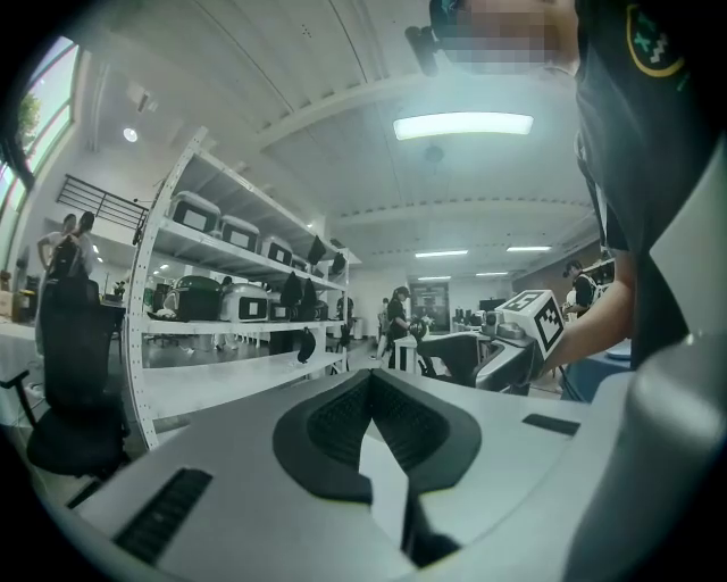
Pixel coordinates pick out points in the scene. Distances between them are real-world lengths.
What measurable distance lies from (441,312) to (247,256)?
276.53 inches

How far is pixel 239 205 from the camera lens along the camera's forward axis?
40.30 inches

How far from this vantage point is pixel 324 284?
1754 mm

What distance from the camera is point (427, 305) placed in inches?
266.26

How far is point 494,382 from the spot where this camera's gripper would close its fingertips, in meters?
0.12

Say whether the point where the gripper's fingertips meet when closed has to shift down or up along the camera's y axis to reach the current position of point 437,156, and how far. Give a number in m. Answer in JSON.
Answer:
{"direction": "up", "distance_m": 1.304}

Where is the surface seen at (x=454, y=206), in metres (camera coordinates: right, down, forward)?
(1.467, -1.372, 2.508)

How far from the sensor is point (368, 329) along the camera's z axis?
5.85m

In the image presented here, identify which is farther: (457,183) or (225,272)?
(457,183)

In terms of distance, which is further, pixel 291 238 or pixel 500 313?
pixel 291 238

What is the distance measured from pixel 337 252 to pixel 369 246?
99.46 inches

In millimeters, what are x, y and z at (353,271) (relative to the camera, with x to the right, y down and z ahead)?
(-445, -624, 5985)

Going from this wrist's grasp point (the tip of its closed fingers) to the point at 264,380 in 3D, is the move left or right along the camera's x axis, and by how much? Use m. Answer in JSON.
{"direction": "left", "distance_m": 0.724}

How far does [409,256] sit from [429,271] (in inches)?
57.92

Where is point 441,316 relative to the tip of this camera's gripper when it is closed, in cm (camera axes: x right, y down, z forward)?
(308.2, 109.7, 660.5)

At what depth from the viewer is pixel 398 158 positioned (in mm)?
1772

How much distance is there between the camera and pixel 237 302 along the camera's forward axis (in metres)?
0.93

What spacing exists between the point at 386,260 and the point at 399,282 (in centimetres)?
90.3

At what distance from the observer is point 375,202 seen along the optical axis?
8.829 feet

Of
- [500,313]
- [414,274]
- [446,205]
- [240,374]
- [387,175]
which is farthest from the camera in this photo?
[414,274]

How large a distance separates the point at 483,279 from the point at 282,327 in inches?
297.31

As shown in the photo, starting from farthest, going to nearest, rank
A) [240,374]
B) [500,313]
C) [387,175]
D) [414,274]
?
[414,274] > [387,175] > [240,374] > [500,313]

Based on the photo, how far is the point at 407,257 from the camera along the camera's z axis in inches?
198.31

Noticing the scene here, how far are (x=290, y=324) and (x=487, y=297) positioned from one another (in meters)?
7.56

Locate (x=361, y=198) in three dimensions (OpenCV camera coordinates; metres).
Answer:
(-0.076, -1.456, 2.570)

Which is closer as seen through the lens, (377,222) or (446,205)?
(446,205)

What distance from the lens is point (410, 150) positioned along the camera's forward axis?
5.369 ft
